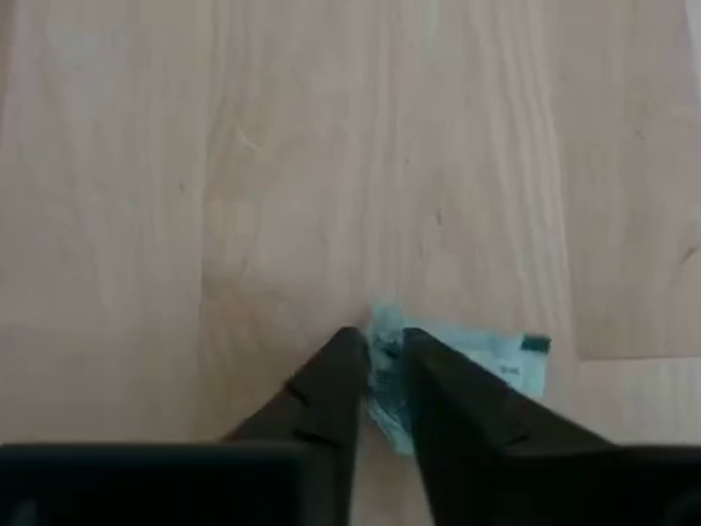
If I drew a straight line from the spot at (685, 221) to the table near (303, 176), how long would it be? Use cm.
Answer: ~10.8 centimeters.
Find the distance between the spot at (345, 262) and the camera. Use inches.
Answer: ~4.3 inches.
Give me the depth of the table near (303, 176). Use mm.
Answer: ~109 millimeters.
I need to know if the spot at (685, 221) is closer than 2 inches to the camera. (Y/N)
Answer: N.
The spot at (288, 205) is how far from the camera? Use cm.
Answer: ~10.7 centimeters.
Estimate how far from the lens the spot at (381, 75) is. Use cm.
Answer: ~11.7 centimeters.
